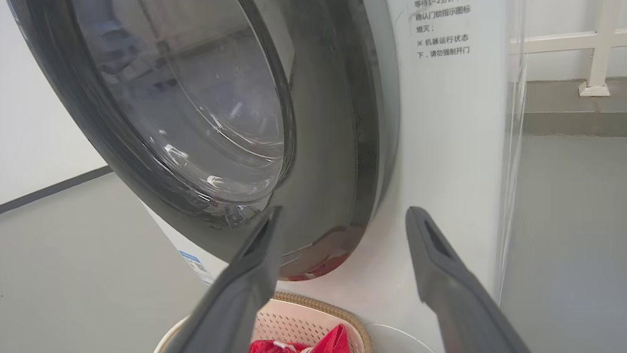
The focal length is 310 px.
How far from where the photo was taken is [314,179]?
225mm

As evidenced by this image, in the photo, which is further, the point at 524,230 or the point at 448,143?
the point at 524,230

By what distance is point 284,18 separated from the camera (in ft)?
0.521

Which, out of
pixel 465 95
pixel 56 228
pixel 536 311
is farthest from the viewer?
pixel 56 228

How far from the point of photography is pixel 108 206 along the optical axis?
1135 millimetres

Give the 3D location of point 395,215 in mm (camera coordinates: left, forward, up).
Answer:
(-67, 245, -32)

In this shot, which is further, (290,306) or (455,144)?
(290,306)

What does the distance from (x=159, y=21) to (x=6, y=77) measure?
124.8cm

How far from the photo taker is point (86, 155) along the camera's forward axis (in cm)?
126.1

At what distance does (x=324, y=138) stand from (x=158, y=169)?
30.7cm

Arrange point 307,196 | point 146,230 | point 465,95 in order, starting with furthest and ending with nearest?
1. point 146,230
2. point 307,196
3. point 465,95

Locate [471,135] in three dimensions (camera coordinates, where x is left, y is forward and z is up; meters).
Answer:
(-0.094, 0.172, 0.024)

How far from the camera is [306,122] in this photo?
0.196 metres

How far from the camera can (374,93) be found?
156mm

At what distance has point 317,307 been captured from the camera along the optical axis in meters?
0.407

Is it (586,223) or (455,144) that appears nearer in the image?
(455,144)

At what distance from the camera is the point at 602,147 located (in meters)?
0.633

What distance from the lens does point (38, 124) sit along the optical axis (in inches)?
46.13

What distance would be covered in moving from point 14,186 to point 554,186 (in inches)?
71.18

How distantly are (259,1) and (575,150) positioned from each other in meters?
0.804

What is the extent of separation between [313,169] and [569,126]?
0.783 m

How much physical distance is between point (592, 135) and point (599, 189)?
200 mm

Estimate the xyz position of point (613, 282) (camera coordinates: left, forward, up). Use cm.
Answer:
(-45.6, 41.7, -16.2)
